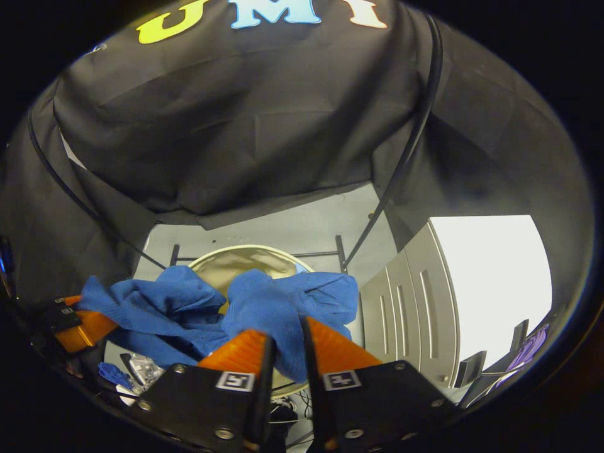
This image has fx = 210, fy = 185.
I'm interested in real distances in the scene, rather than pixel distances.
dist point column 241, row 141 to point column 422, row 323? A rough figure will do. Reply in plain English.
Estimated: 85 cm.
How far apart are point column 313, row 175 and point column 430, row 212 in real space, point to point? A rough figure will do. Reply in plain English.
Estimated: 62 cm.
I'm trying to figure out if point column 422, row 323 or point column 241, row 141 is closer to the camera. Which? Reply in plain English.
Closer: point column 422, row 323
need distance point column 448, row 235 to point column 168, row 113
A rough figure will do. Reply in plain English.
~92 cm
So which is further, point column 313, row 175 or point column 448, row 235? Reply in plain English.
Farther: point column 313, row 175
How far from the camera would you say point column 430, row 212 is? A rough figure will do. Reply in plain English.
The depth is 86 cm.
